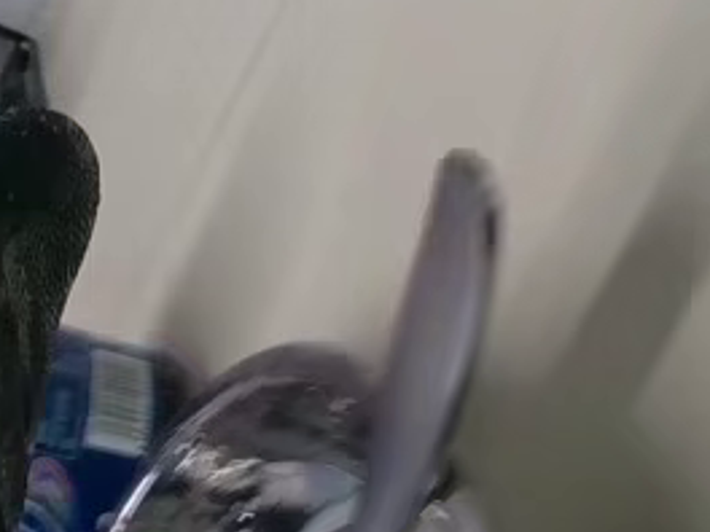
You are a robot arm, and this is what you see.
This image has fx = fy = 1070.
Prompt: Looking at this photo, what's the depth of the spot at 125,12 in cm?
Response: 45.1

Prompt: What's the distance from my viewpoint to the spot at 504,12 in cm?
Response: 19.6

Prompt: Ranking the spot at 606,412 and the spot at 574,47 by distance from the camera, which comes out farther?
Response: spot at 574,47

Prompt: Range to the spot at 593,334 in cm?
Response: 15.0

Prompt: Looking at this photo, what's the depth of the spot at 579,41 in cm?
Response: 17.4

